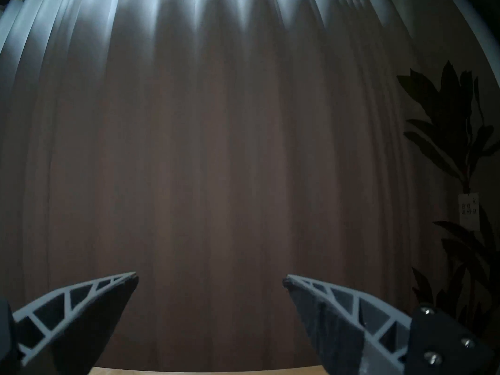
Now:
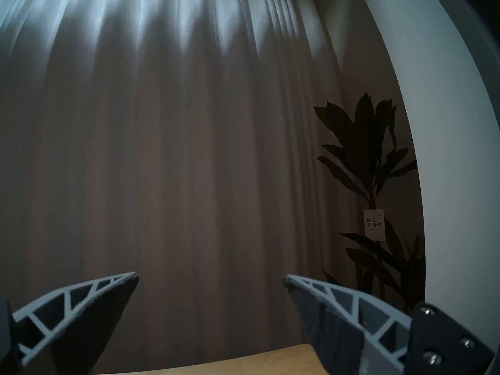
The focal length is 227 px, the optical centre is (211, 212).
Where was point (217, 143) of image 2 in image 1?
[288, 120]
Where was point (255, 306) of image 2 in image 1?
hidden
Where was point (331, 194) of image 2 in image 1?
[419, 177]
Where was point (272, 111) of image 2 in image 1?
[348, 82]
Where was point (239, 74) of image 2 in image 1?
[307, 45]
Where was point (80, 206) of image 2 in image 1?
[148, 193]
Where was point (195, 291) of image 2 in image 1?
[265, 283]
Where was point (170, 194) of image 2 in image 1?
[238, 179]
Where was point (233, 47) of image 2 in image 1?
[297, 18]
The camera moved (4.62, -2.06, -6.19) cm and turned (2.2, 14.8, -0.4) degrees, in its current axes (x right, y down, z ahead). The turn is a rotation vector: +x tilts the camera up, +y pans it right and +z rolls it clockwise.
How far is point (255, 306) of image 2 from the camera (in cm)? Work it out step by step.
In image 1: hidden, so can't triangulate
Depth by eye ≈ 95.9 cm
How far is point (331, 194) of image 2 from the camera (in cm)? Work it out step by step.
In image 1: (419, 177)
Lens distortion: too large to triangulate
Depth by eye ≈ 110.2 cm
